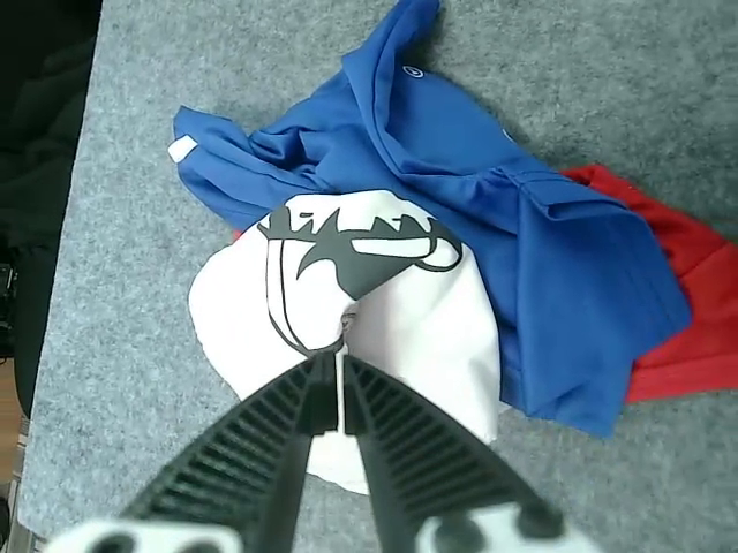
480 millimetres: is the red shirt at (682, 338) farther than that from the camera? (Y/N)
N
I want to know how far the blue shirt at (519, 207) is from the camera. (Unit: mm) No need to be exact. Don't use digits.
two hundred forty-one millimetres
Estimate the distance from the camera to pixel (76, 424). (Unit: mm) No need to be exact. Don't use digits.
three hundred ninety-one millimetres
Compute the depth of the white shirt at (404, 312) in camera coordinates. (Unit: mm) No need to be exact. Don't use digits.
two hundred thirty-seven millimetres
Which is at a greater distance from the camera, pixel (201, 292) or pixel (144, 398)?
pixel (144, 398)
